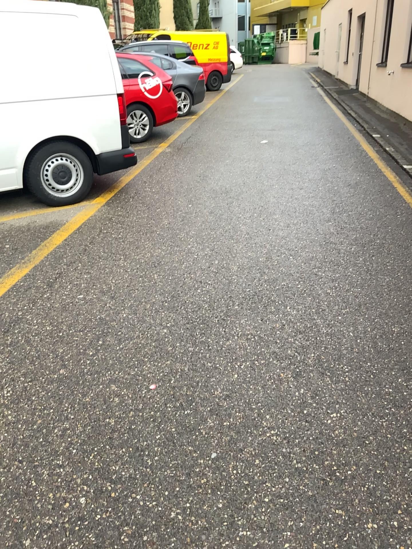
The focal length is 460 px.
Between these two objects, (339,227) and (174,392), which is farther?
(339,227)

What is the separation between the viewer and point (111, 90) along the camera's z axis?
4.73 metres

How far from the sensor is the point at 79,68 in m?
4.46

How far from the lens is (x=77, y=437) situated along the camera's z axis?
196cm

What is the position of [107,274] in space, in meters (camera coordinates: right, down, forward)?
(-0.73, 0.04, 3.39)

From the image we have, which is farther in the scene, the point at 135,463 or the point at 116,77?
the point at 116,77

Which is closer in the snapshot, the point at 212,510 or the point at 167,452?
the point at 212,510

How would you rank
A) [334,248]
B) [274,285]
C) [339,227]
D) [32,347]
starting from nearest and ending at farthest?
[32,347] → [274,285] → [334,248] → [339,227]

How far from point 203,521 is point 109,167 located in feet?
13.3

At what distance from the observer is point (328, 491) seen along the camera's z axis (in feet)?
5.64

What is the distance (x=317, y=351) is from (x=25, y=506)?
5.21ft

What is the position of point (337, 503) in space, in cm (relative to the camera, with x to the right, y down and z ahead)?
(48, 86, 167)

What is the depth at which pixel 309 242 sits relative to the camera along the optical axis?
3938 millimetres

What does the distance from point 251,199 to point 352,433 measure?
3.26m

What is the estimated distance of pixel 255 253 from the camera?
12.3ft

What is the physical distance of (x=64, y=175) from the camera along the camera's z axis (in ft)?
15.3

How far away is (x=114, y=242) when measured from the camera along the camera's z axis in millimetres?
3951

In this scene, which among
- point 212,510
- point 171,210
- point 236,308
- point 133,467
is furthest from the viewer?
point 171,210

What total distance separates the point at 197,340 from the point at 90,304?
82cm

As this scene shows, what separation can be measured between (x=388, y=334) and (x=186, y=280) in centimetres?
139

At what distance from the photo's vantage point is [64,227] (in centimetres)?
429

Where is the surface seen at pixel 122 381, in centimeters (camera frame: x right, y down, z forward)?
(-42, 57, 230)

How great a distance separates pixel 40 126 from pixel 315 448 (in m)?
3.82
